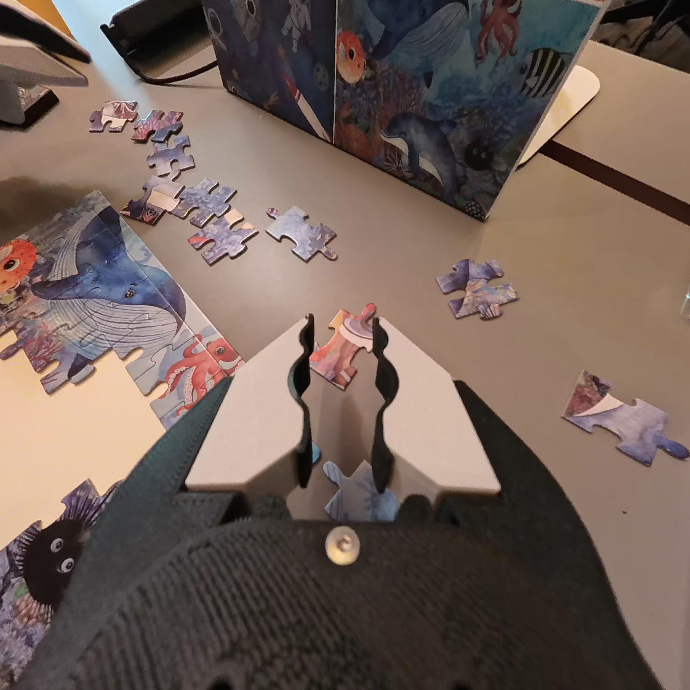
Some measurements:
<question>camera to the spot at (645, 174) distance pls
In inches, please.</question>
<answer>~9.1 inches</answer>
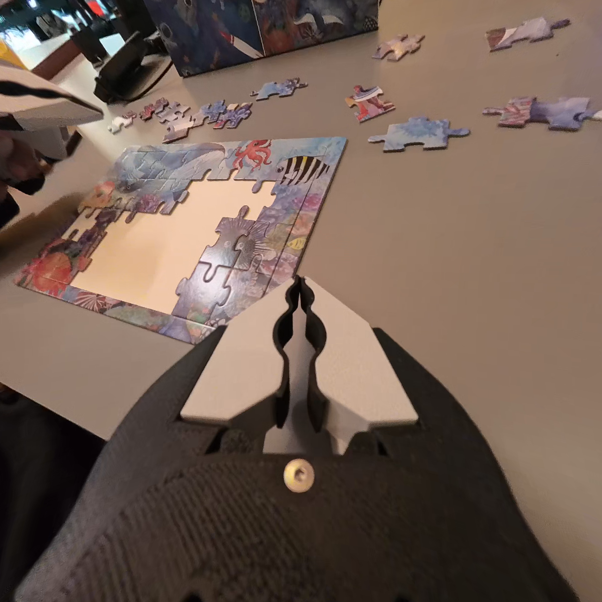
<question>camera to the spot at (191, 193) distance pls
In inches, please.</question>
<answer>~10.1 inches</answer>
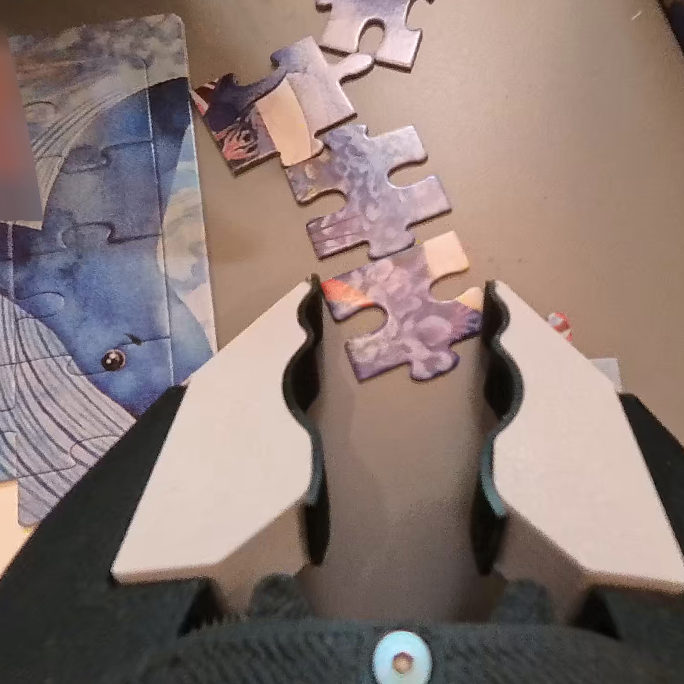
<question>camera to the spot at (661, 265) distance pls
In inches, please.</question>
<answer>~5.7 inches</answer>
